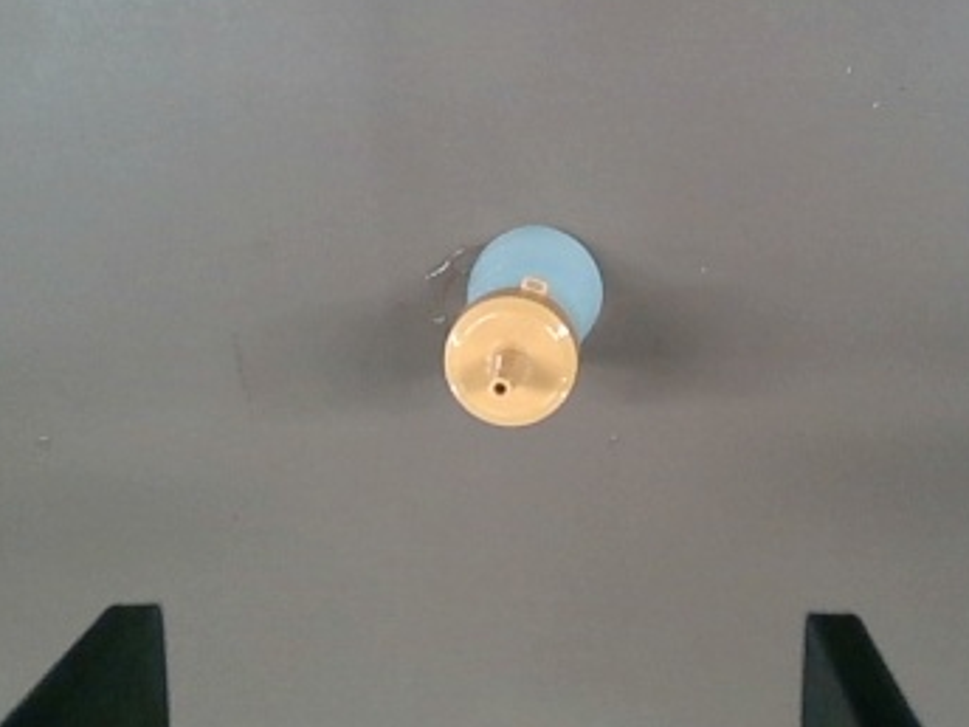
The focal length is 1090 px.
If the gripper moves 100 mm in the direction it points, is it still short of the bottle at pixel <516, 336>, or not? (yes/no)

Yes

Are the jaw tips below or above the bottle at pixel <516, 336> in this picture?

Below

